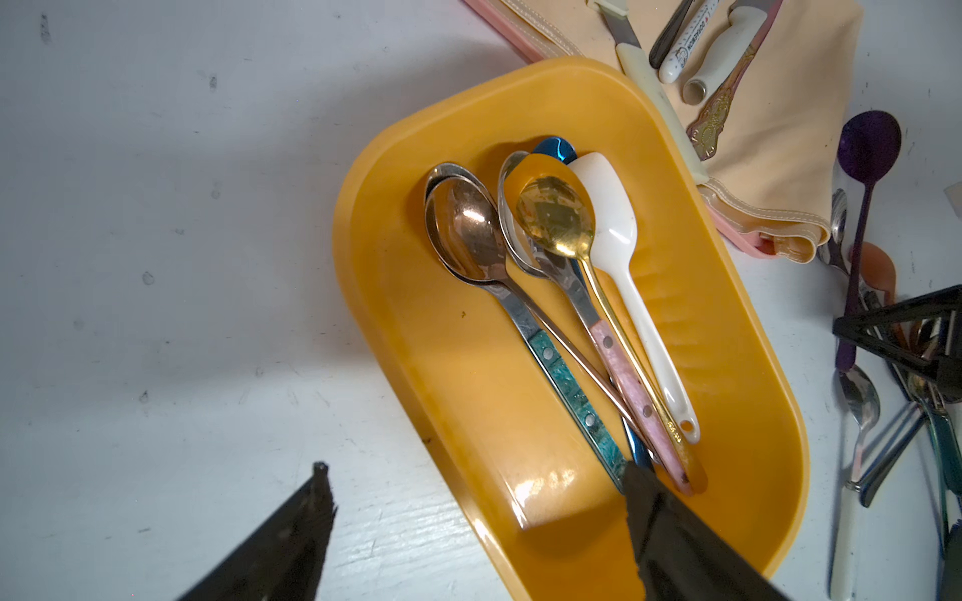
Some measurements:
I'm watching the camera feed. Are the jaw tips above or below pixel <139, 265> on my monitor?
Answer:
below
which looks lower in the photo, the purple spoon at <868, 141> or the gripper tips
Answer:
the gripper tips
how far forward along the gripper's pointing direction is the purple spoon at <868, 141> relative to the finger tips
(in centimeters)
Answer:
25.9
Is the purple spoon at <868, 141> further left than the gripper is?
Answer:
no
